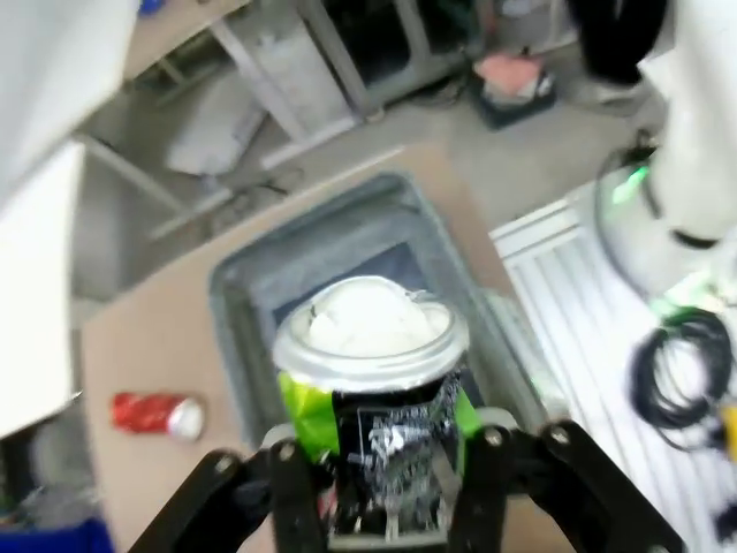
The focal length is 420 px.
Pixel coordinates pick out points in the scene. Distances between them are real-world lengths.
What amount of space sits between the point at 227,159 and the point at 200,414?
150.3 cm

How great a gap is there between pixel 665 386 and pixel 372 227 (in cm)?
40.4

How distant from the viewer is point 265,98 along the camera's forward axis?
138.9cm

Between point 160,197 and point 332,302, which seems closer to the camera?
point 332,302

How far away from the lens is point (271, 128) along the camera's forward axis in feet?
5.710

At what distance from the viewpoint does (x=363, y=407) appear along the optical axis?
0.101 metres

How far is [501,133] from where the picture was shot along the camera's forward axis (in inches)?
54.55

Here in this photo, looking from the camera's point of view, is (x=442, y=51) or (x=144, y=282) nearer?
(x=144, y=282)

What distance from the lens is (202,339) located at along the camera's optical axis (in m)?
0.473

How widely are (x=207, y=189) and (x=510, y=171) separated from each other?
4.126 feet

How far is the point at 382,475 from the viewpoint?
10.3cm

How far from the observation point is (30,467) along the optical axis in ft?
4.459

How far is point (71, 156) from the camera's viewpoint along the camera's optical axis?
76.9 centimetres

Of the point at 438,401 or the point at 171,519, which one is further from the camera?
the point at 438,401

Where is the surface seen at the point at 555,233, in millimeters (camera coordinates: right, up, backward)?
(253, 67, -526)

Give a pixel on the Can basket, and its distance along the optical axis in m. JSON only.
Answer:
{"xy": [230, 300], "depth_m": 0.406}

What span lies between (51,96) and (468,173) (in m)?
1.626

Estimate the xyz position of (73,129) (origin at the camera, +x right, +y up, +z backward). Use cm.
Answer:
(-91.6, 47.4, -100.7)
